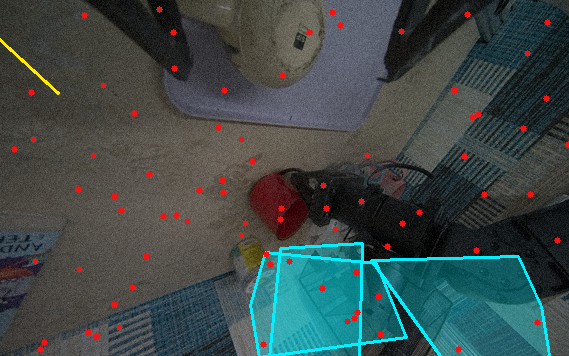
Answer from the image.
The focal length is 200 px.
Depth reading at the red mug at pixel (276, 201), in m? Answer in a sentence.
Its depth is about 0.337 m.
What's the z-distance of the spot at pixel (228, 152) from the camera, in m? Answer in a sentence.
That's 0.308 m.
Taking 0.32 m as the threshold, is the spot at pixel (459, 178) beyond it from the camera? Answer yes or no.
yes
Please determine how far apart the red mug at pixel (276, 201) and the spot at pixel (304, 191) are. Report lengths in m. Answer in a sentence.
I'd say 0.049 m.
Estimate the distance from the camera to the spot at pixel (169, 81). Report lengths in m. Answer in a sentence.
The spot at pixel (169, 81) sits about 0.209 m away.
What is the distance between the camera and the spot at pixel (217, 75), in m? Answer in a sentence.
That's 0.234 m.
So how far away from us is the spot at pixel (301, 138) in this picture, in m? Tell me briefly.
Around 0.380 m.
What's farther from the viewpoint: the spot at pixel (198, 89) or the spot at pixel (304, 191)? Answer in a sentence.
It would be the spot at pixel (304, 191).
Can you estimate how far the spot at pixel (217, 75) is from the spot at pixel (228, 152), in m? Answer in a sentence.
That's roughly 0.106 m.
